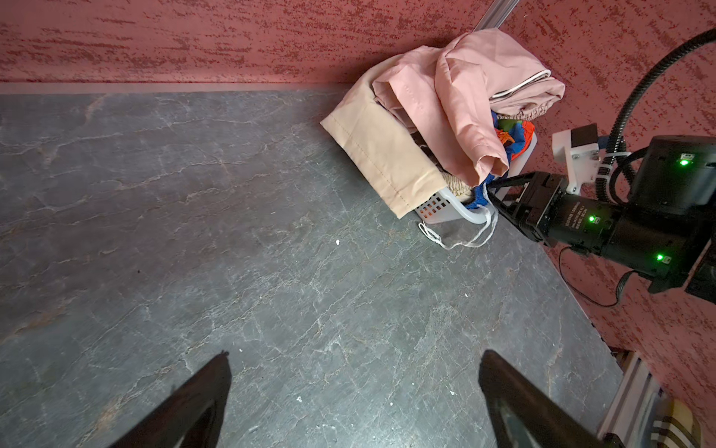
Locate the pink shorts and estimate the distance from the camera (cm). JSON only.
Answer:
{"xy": [457, 97], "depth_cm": 32.6}

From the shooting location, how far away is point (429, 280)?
1.318ft

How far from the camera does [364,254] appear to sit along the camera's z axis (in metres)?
0.38

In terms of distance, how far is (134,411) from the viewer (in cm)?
22.1

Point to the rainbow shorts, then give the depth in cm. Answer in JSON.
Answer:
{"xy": [517, 139], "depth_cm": 42.4}

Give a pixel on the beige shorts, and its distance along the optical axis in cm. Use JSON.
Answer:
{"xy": [379, 155], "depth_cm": 35.0}

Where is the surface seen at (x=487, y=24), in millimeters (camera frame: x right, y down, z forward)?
(306, -427, 581)

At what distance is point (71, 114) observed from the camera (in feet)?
0.98

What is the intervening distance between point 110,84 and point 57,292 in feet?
0.84

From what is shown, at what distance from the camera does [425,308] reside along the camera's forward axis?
1.240ft

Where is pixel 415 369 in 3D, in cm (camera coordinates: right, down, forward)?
(7.9, 18.2, 33.3)

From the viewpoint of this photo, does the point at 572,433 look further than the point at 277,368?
No

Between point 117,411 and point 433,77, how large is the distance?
495mm

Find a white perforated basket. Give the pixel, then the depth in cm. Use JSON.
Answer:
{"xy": [446, 211], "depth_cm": 39.3}

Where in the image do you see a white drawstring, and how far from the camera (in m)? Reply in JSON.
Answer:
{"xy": [478, 236], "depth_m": 0.486}

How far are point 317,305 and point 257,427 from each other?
12.5 centimetres

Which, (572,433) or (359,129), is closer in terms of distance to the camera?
(572,433)

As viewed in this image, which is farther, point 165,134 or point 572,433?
point 165,134

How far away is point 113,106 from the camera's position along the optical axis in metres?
0.32

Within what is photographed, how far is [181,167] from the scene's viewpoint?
32.4cm

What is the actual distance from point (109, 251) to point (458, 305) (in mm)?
454

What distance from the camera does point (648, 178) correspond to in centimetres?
23.3
